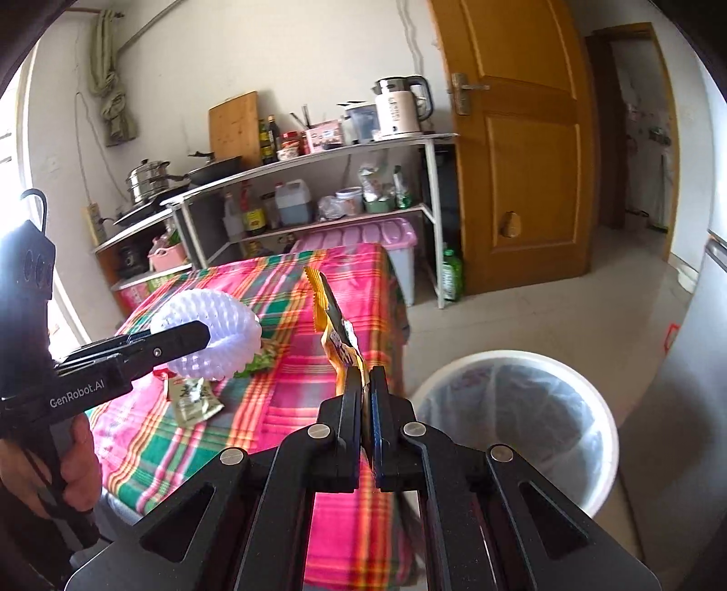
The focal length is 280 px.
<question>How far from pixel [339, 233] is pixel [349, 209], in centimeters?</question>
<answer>Roughly 12.4 centimeters in a straight line.</answer>
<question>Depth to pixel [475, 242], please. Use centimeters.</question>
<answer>That's 111.2 centimeters.</answer>
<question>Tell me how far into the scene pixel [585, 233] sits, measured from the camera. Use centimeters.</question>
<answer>Depth: 106.3 centimeters.</answer>
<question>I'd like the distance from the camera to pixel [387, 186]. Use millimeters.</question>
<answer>1191 millimeters, roughly.</answer>
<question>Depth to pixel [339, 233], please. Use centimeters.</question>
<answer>Roughly 127.0 centimeters.</answer>
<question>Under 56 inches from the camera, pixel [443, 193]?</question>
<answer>Yep</answer>
